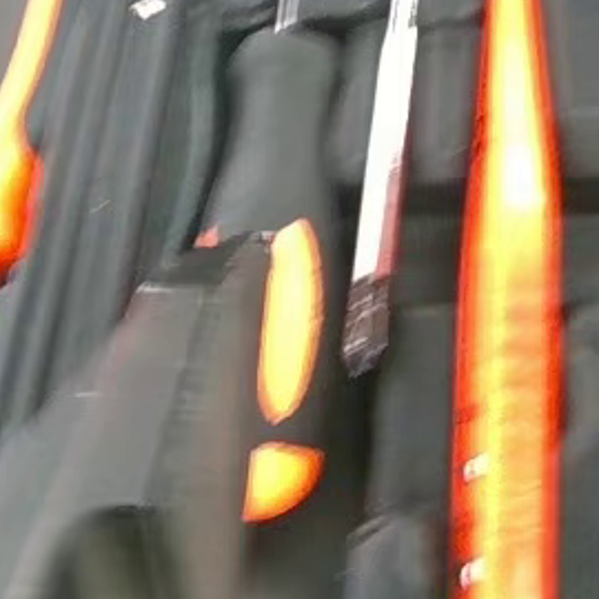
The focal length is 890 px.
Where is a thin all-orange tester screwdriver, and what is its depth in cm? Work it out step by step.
Position in the image: (502, 302)
Endpoints: (457, 301), (562, 304)
Span in pixels = sqrt((562 - 457)^2 + (304 - 301)^2) = 105 px
True span ≈ 1.6 cm
Depth = focal length * true span / span in pixels = 890 * 1.6 / 105 = 13.6 cm
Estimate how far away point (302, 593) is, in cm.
12.9
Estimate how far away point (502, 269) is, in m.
0.130
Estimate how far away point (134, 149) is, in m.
0.153
